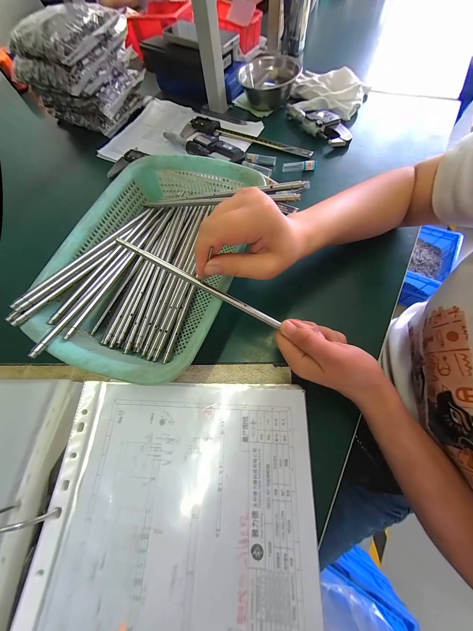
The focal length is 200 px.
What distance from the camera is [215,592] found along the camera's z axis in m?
0.16

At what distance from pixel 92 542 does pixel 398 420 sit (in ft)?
0.94

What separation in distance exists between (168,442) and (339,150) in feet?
1.74

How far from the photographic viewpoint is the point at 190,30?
1.436 feet

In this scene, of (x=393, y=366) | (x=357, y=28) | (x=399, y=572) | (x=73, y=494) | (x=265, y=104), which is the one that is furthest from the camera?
(x=357, y=28)

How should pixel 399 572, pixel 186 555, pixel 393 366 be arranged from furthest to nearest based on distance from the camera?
pixel 399 572 → pixel 393 366 → pixel 186 555

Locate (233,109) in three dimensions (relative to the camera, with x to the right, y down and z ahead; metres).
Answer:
(-0.007, -0.457, 0.452)

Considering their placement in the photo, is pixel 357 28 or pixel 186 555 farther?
pixel 357 28

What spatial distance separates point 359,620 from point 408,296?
95.3cm

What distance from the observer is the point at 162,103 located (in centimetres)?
47.1

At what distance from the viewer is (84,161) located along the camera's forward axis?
54.8 cm

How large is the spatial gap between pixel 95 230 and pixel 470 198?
419 mm

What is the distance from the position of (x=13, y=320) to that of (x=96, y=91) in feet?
1.65

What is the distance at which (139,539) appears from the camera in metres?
0.18

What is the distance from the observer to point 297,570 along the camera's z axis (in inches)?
6.20

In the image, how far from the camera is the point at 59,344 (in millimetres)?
206

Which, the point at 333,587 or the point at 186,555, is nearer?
the point at 186,555

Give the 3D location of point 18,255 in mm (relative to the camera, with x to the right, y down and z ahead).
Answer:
(-605, -165, 566)

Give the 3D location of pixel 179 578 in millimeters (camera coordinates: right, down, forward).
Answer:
(-46, 209, 162)

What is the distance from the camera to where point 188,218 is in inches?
12.40

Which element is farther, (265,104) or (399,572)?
(399,572)

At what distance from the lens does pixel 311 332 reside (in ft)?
0.63

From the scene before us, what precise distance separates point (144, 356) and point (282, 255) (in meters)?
0.20
